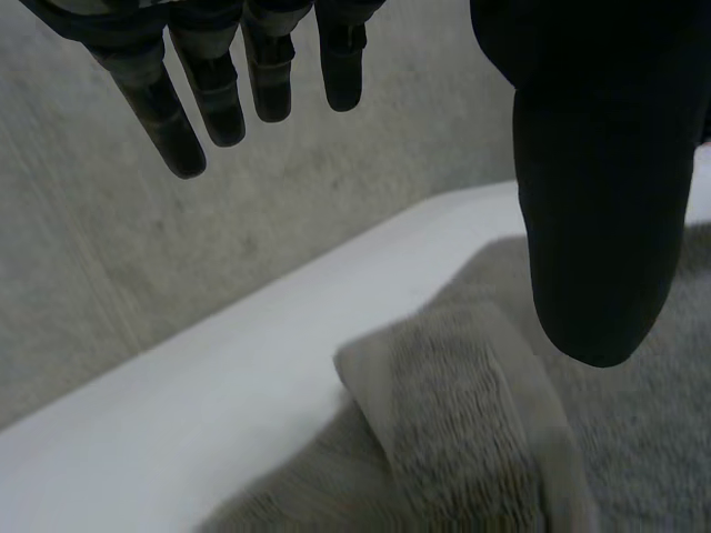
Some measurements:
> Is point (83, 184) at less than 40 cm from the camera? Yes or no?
No.
